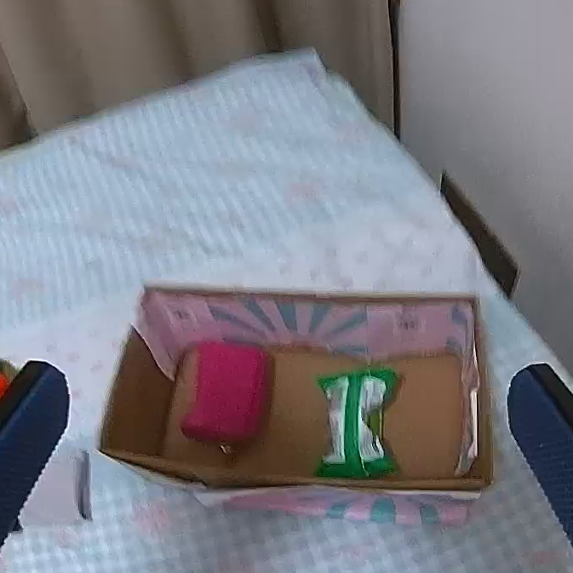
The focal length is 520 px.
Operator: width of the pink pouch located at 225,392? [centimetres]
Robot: 7.4 centimetres
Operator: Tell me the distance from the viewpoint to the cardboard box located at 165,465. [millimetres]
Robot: 368 millimetres
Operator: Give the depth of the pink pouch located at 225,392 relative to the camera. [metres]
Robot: 0.462 metres
